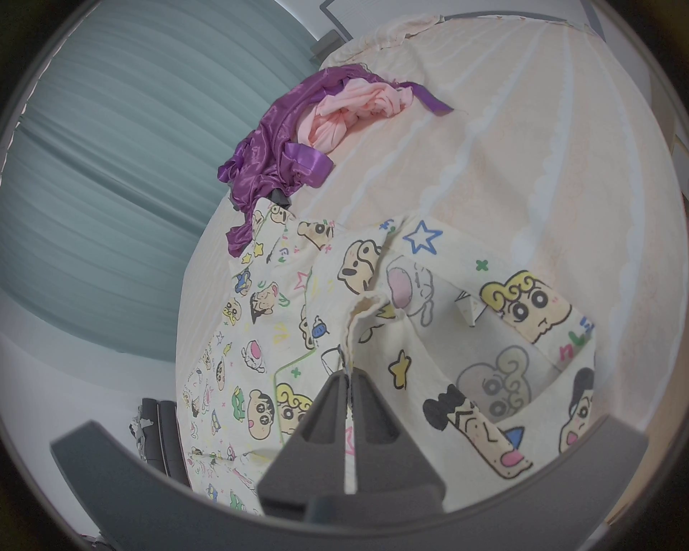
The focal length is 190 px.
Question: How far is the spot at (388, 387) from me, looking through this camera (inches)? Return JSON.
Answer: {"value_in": 3.8}

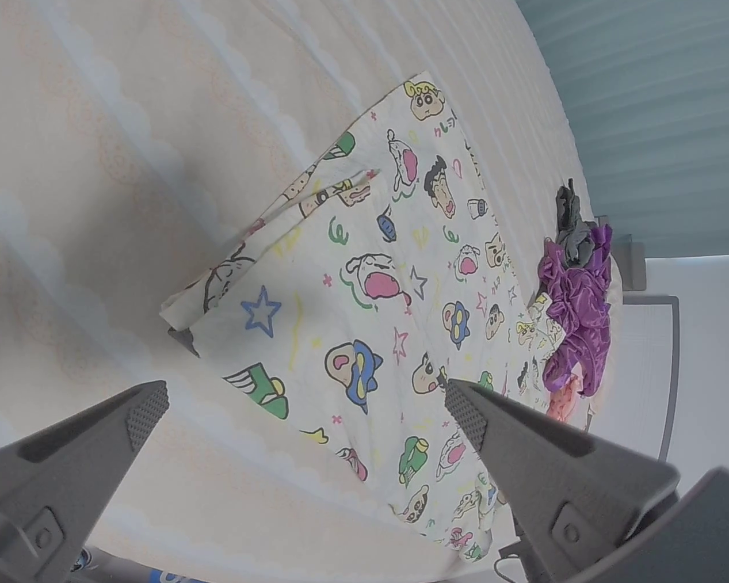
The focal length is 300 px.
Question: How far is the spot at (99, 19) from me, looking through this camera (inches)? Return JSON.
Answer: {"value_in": 3.1}

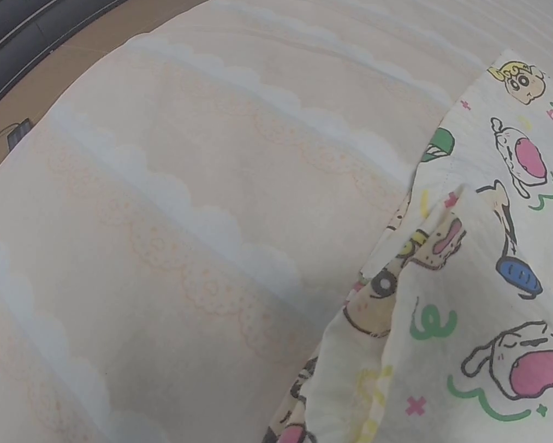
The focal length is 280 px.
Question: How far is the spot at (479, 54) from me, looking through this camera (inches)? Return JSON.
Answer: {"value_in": 7.7}

